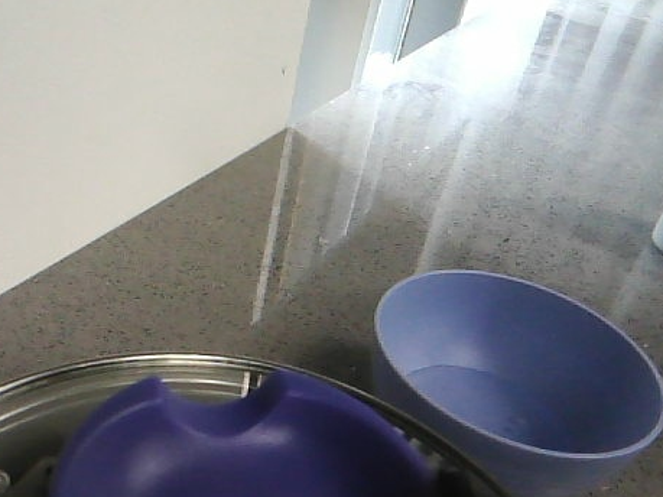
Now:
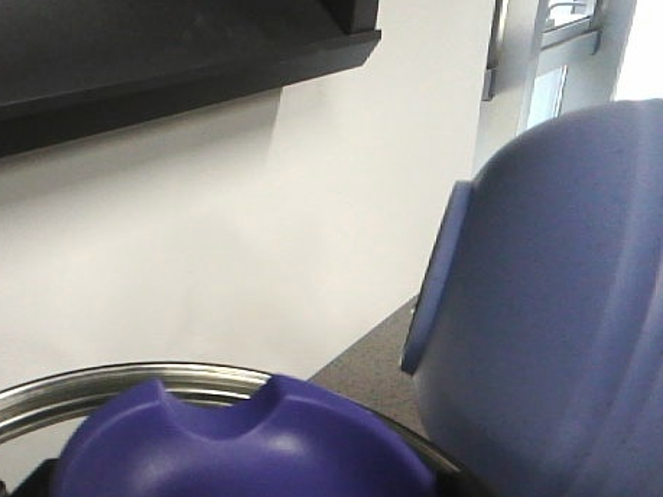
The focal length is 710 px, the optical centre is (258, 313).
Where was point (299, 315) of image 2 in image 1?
[44, 161]
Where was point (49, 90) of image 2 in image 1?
out of view
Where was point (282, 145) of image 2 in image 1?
out of view
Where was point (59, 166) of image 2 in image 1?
out of view
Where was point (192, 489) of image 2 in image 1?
moved
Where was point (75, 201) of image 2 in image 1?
out of view
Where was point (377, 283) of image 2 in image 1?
[174, 134]
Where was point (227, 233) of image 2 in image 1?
out of view
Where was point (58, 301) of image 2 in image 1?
out of view
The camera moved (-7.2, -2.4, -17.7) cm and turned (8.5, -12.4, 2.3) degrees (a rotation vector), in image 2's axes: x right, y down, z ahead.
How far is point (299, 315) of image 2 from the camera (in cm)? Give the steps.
In image 1: (44, 161)
Lens distortion: small
Without the rotation = (44, 161) rotated by (-8.5, 12.4, -2.3) degrees = (203, 278)
Parallax in x = 203 - 299 = -96 px
Pixels from centre = 203 - 258 = -55 px
Depth = (focal length * move right - pixels from centre * move ahead) / parallax = (710 * (-7.2) - (-55) * (-17.7)) / (-96) = (-5112 - 973.5) / (-96) = -6085.5 / (-96) = 63.4 cm
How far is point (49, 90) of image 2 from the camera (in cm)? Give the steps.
In image 1: out of view, so can't triangulate
Depth by eye ~ 29.7 cm
